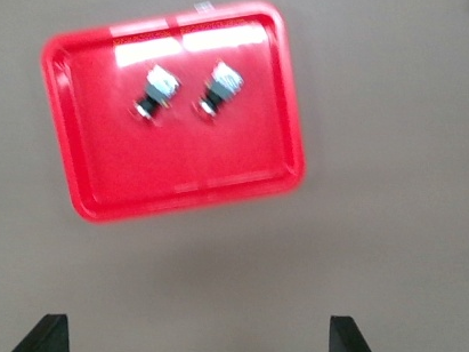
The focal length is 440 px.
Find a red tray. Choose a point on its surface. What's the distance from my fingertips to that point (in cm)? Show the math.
Where the fingertips would meet: pixel (200, 325), depth ~ 16.4 cm
Red tray: pixel (129, 165), depth ~ 65.1 cm
Ahead = object depth - fingertip depth = 65.1 - 16.4 = 48.7 cm
Right of the fingertips ~ -13.5 cm
Down from the fingertips ~ -5.2 cm
Total distance = sqrt(ahead**2 + right**2 + down**2) = sqrt(48.7**2 + (-13.5)**2 + (-5.2)**2) = 50.8 cm
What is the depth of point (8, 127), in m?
0.643
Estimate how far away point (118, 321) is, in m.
0.695
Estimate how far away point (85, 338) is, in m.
0.699
